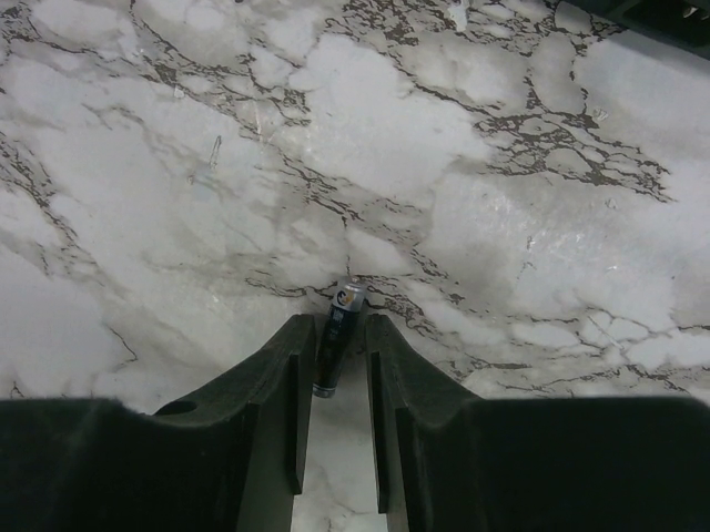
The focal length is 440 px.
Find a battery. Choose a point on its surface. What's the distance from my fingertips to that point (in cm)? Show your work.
Where the fingertips would meet: pixel (340, 326), depth ≈ 14.9 cm
Battery: pixel (348, 298), depth ≈ 14.6 cm
Ahead = object depth - fingertip depth = 14.6 - 14.9 = -0.3 cm
Right of the fingertips ≈ 0.3 cm
Down from the fingertips ≈ -1.0 cm
Distance = √(ahead² + right² + down²) = √((-0.3)² + 0.3² + (-1.0)²) = 1.1 cm
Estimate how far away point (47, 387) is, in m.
0.158
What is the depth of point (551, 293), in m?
0.151
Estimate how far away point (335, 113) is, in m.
0.140
